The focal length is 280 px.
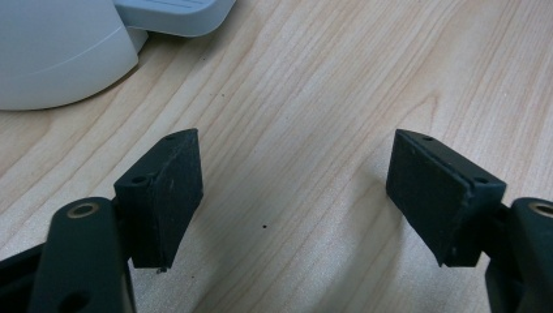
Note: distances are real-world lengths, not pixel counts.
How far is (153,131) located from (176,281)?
0.058 m

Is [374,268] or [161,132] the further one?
[161,132]

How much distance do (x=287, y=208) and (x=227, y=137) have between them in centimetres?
3.7

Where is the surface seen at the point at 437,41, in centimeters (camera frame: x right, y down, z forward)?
(7.9, -5.7, 13.8)

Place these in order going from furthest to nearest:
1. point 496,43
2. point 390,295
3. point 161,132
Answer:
point 496,43
point 161,132
point 390,295

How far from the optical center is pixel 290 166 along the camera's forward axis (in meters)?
0.108

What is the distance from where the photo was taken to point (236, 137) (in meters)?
0.113

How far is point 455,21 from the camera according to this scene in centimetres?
14.4

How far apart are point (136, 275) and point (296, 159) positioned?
67 mm

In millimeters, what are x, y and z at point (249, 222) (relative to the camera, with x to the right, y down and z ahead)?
(-9, 23, 99)

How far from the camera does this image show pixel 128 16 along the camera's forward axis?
0.106 m

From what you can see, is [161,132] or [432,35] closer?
[161,132]

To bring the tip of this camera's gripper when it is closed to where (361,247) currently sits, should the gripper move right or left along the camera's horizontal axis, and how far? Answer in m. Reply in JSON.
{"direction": "right", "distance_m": 0.019}

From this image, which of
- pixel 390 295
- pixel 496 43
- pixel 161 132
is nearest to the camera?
pixel 390 295

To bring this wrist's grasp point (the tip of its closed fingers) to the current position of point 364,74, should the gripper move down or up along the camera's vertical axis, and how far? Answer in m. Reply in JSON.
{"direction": "up", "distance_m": 0.039}

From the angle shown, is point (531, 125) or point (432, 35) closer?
point (531, 125)

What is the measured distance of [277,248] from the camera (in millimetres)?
95

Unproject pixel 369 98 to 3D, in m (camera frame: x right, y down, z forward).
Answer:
(0.040, -0.025, 0.122)

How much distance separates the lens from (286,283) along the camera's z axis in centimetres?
9.1

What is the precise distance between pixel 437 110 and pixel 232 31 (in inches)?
3.97

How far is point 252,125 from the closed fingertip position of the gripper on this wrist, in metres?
0.025

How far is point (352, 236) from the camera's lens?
3.83 inches

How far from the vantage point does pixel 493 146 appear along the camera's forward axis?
0.372ft

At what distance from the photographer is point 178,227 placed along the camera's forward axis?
0.077 metres

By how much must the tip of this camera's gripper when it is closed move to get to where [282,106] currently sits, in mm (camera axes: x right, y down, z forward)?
(-7, -23, 8)

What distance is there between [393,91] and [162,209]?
10.5 cm

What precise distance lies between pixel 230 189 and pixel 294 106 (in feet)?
0.146
